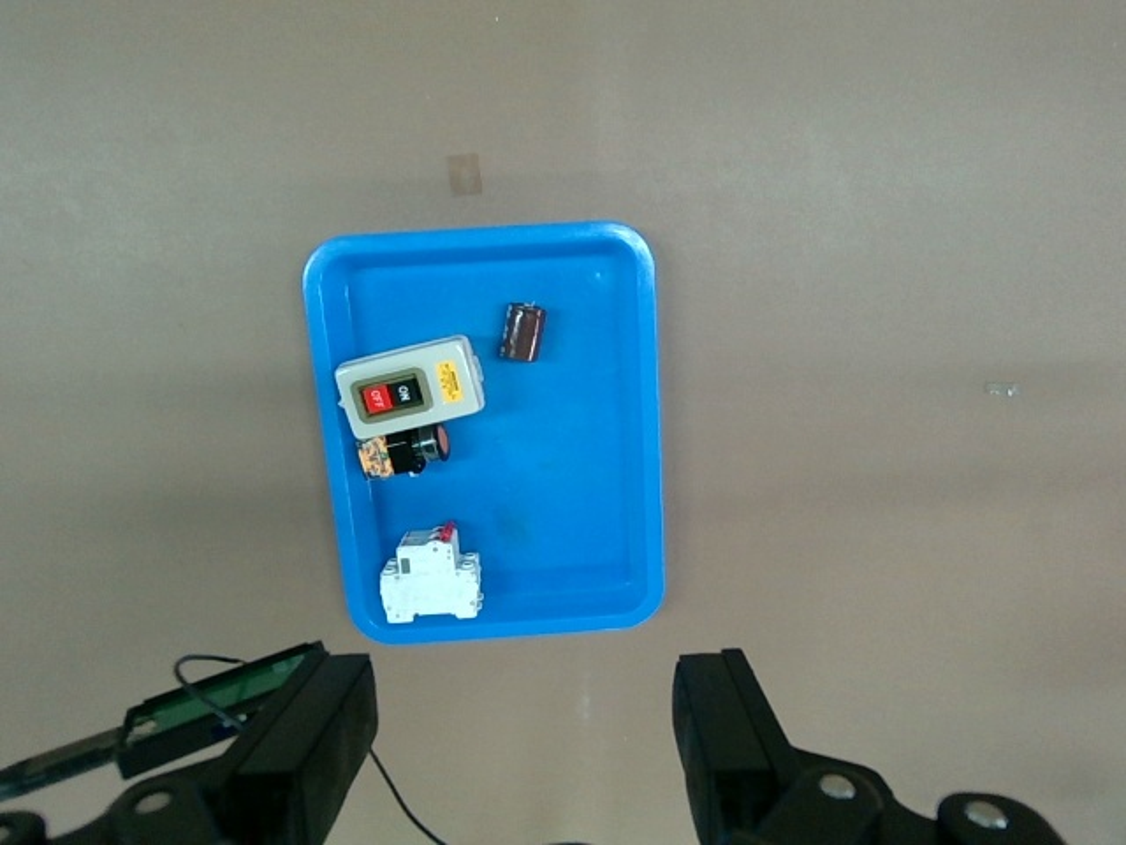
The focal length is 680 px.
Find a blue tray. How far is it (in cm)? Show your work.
Pixel: (549, 479)
Edge pixels: (476, 230), (499, 636)
Span in the image = sqrt((499 - 476)^2 + (636 - 230)^2) = 407 px
Actual span: about 32.8 cm
Depth = focal length * actual span / span in the image = 680 * 32.8 / 407 = 54.8 cm
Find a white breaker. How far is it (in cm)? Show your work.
Pixel: (428, 580)
Edge pixels: (381, 578), (479, 568)
Span in the image = sqrt((479 - 381)^2 + (578 - 568)^2) = 99 px
Actual span: about 7.8 cm
Depth = focal length * actual span / span in the image = 680 * 7.8 / 99 = 53.6 cm
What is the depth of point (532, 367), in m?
0.55
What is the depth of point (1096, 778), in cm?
66.6
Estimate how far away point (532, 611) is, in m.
0.58
